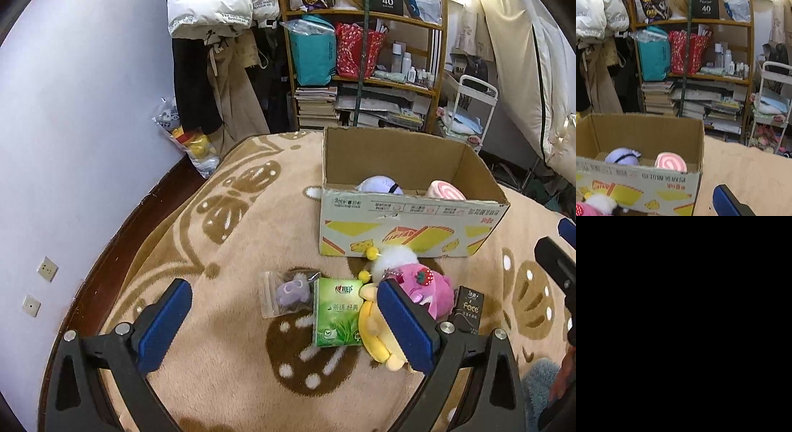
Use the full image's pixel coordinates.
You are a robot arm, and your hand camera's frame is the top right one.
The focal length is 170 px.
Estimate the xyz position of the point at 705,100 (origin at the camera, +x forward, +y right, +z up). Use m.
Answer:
(1.089, 0.135, 0.046)

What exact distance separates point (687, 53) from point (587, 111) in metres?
0.751

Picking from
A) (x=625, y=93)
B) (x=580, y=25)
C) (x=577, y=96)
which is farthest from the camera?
(x=625, y=93)

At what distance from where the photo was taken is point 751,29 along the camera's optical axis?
31.54 inches

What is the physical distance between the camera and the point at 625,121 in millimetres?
342

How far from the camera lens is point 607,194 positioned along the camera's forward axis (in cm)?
23.7

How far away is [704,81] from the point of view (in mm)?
1067

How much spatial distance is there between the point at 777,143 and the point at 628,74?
1100 millimetres

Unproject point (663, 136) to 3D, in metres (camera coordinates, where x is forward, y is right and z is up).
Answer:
(0.346, -0.041, -0.058)

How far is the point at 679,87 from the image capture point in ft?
3.636

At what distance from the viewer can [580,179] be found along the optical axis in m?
0.230

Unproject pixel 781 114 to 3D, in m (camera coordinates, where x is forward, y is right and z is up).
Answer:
(0.792, 0.504, -0.012)

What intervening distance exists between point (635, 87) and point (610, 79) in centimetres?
20.1

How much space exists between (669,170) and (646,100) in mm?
968

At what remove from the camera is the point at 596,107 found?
3.577ft

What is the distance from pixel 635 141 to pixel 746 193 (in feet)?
0.842

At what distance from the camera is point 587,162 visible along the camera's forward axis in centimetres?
20.8

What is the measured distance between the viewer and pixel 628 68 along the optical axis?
1.158m

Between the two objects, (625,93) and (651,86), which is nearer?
(651,86)

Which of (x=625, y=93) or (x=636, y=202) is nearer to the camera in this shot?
(x=636, y=202)

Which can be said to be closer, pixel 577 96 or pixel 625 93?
pixel 577 96

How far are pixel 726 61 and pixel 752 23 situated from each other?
0.306 meters

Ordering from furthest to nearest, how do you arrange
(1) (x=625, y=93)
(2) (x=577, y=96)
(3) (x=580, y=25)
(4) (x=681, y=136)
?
(1) (x=625, y=93), (2) (x=577, y=96), (3) (x=580, y=25), (4) (x=681, y=136)
